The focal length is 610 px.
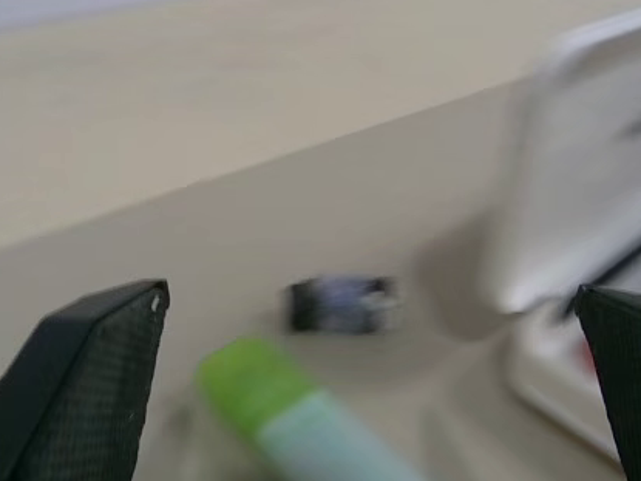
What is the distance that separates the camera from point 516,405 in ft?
0.57

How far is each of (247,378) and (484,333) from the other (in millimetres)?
79

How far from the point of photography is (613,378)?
0.290ft

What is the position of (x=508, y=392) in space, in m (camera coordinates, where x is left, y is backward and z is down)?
(-0.056, -0.178, 0.045)

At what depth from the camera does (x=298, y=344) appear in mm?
197

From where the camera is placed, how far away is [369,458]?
15.5 centimetres

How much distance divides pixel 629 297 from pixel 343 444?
91 mm

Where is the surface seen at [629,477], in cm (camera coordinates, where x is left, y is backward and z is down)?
(-4.3, -8.2, 3.3)

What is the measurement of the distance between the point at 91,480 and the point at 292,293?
143 mm

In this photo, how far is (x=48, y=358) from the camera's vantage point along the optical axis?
0.07m

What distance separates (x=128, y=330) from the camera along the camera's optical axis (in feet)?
0.28

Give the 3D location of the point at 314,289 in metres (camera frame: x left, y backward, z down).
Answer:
(0.002, -0.208, 0.017)

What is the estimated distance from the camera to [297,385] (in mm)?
173

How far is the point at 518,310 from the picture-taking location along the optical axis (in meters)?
0.20

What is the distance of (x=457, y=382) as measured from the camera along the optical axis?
0.18 m

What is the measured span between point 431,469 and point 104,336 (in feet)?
0.36
